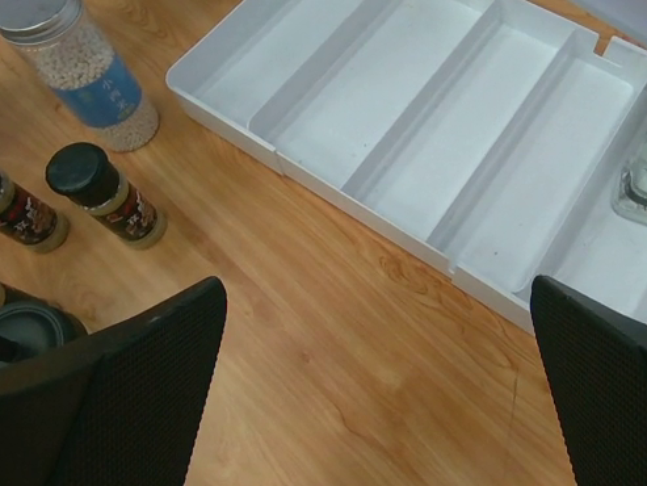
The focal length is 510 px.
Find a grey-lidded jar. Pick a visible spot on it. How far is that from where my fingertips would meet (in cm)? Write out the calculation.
Where the fingertips would meet: at (379, 293), depth ≈ 14.9 cm
Grey-lidded jar: at (40, 15), depth ≈ 33.7 cm
Ahead = object depth - fingertip depth = 33.7 - 14.9 = 18.8 cm
Right of the fingertips ≈ -22.9 cm
Down from the fingertips ≈ -16.0 cm
Total distance = sqrt(ahead^2 + right^2 + down^2) = sqrt(18.8^2 + (-22.9)^2 + (-16.0)^2) = 33.7 cm
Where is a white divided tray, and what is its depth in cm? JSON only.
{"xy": [457, 114], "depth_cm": 47.0}
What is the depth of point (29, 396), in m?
0.07
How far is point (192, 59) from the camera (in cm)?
46.4
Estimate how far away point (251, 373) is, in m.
0.38
